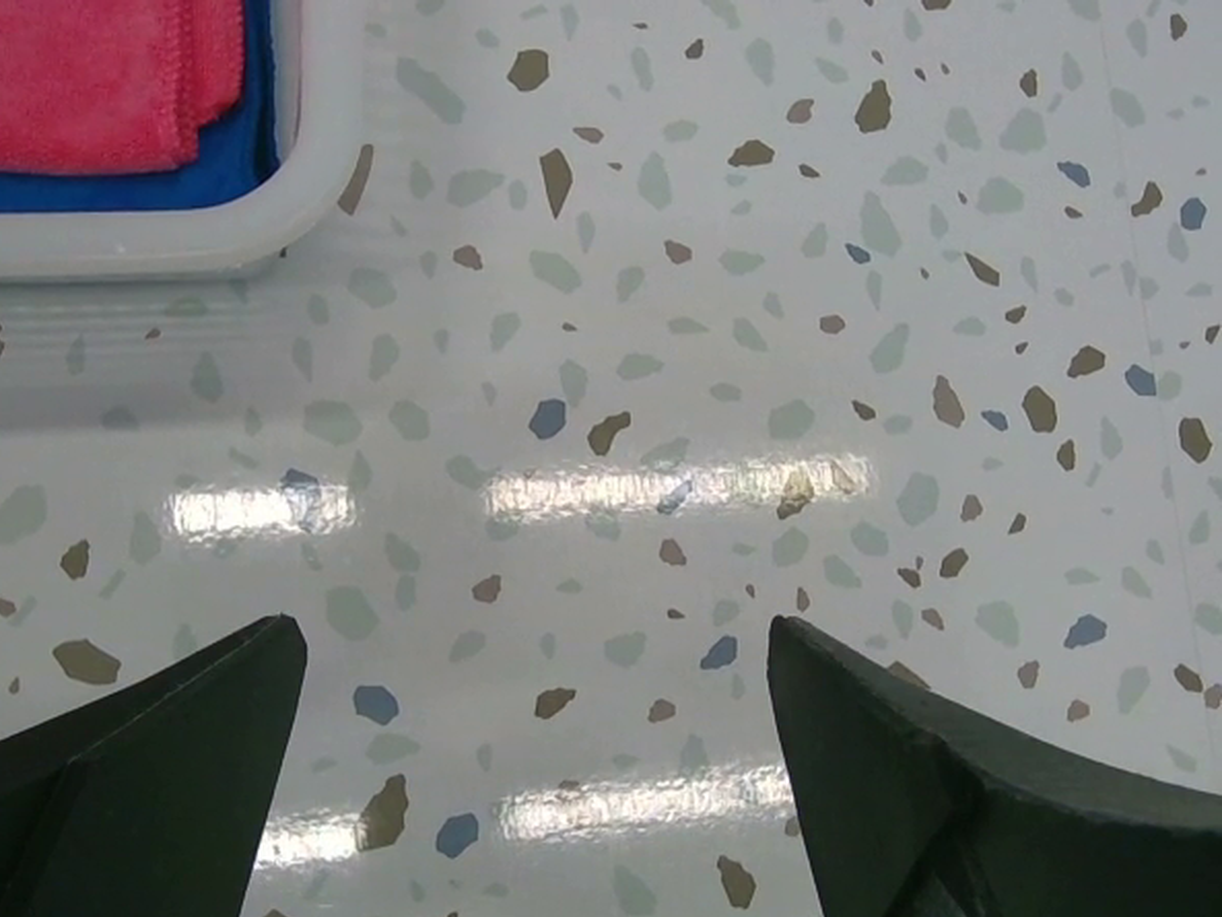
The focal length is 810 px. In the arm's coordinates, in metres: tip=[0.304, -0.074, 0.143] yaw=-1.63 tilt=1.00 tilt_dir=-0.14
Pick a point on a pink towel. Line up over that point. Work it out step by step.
Pink towel: pixel (48, 87)
Where the gripper would land: (499, 629)
Gap right in the image ≈ -0.141 m
Gap up in the image ≈ 0.162 m
Image right, in the arm's axes = (cos(yaw), sin(yaw)) = (cos(-1.63), sin(-1.63)) = (-0.059, -0.998)
Image up, in the arm's axes = (-sin(yaw), cos(yaw)) = (0.998, -0.059)
Move = gap right × image right + gap up × image up = -0.141 × (-0.059, -0.998) + 0.162 × (0.998, -0.059) = (0.170, 0.131) m
New position = tip + move = (0.304, -0.074) + (0.170, 0.131) = (0.474, 0.057) m
Distance to move = √(0.170² + 0.131²) = 0.215 m
Already lined up (within 0.02 m)? 0.215 ≥ 0.02, so no
